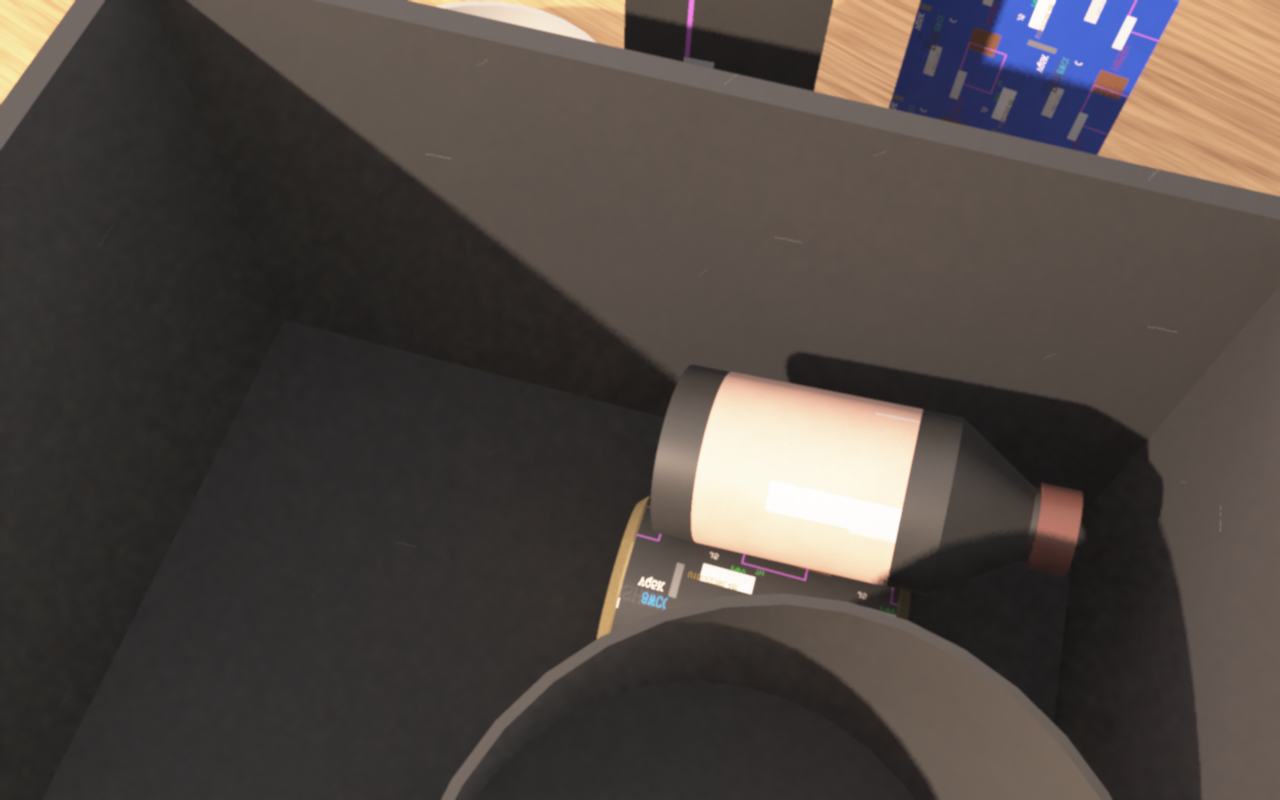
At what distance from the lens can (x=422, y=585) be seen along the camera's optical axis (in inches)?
20.66

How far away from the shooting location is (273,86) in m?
0.436

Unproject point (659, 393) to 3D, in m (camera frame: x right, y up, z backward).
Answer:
(0.009, 0.003, -0.550)

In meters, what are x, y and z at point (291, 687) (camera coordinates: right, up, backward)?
(-0.144, -0.118, -0.502)

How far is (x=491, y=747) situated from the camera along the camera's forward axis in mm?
307

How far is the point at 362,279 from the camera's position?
0.535 metres

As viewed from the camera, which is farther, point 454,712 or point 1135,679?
point 454,712

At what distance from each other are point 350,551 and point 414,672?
0.063 metres

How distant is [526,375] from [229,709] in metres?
0.193

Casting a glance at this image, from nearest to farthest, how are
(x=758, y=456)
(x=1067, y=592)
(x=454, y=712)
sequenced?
1. (x=758, y=456)
2. (x=454, y=712)
3. (x=1067, y=592)

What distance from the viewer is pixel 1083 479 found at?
51.3 cm

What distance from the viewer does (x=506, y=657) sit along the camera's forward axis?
510 mm

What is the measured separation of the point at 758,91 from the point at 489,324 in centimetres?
20.1

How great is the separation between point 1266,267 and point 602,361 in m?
0.267

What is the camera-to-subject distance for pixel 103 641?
0.494 metres

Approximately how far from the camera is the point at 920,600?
0.528 meters

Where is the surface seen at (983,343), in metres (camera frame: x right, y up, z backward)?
(0.127, 0.021, -0.451)

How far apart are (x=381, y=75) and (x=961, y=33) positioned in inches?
9.93

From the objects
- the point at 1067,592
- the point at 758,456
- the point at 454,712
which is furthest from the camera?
the point at 1067,592

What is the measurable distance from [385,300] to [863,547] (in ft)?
0.825

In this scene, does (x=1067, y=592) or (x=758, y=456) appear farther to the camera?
(x=1067, y=592)

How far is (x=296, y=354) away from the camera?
579 mm

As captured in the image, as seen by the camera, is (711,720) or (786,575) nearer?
(711,720)
